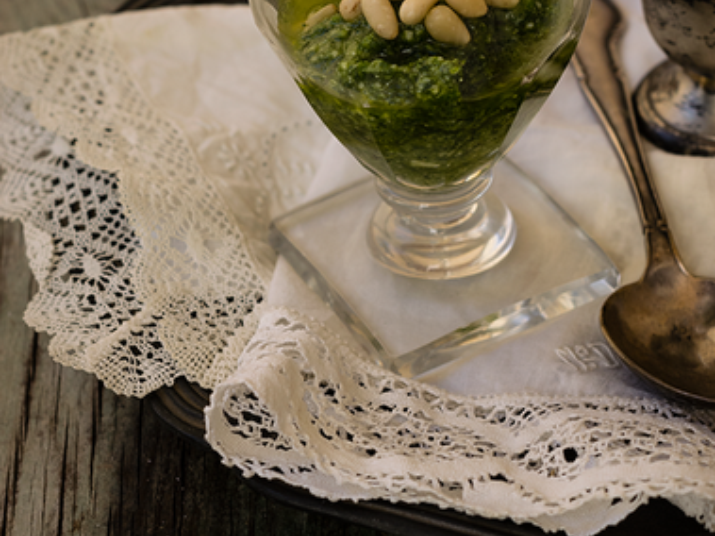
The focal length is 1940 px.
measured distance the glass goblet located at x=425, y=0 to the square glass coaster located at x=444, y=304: 8.5 centimetres
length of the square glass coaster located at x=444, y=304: 8.5 centimetres
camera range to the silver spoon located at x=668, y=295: 46.4 centimetres
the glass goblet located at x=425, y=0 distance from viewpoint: 42.9 centimetres
